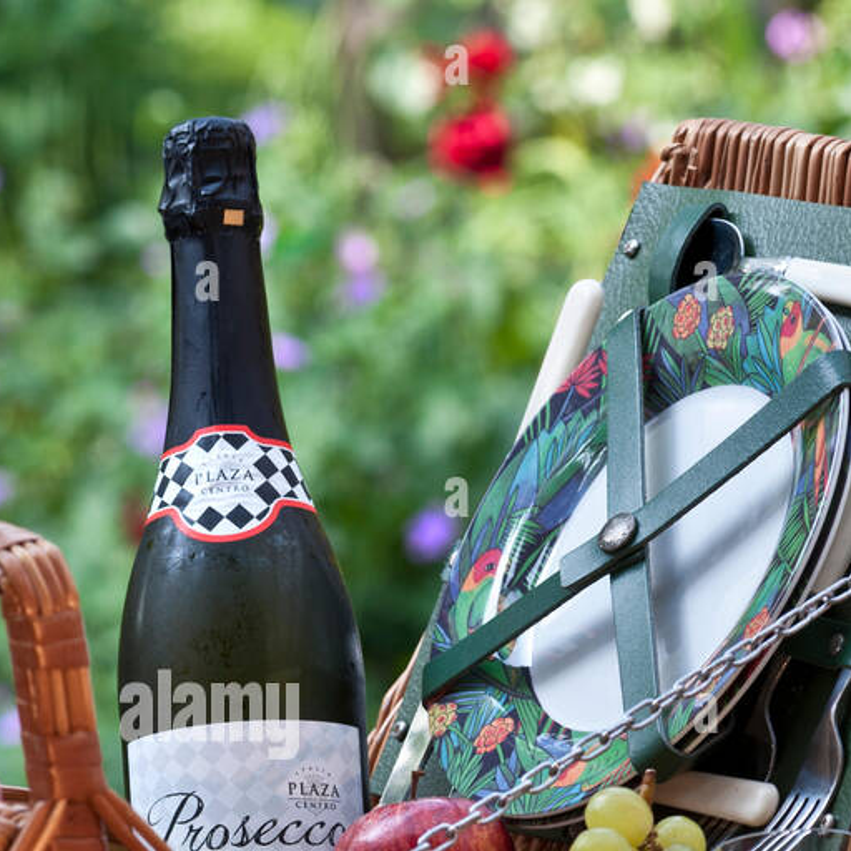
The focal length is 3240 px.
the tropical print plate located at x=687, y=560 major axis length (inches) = 9.0
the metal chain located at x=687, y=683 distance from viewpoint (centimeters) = 111.6
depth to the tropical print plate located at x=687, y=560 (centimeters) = 122.1
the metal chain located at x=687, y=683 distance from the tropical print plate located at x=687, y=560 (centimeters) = 11.7
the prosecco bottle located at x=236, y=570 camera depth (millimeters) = 1309
